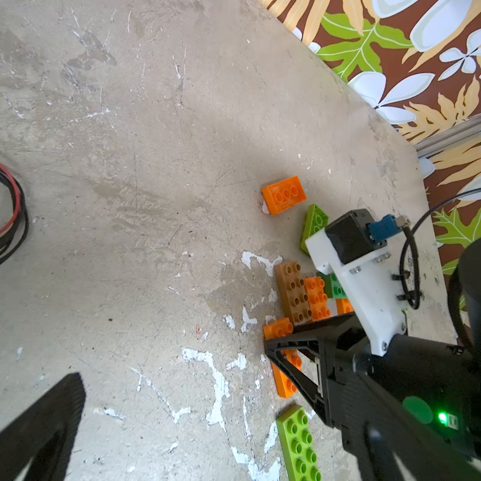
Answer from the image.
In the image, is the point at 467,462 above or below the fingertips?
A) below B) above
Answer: A
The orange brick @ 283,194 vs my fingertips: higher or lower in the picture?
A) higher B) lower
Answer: A
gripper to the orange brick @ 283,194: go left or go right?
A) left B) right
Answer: B
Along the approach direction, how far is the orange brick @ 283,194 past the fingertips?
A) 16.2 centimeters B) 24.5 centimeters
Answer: B
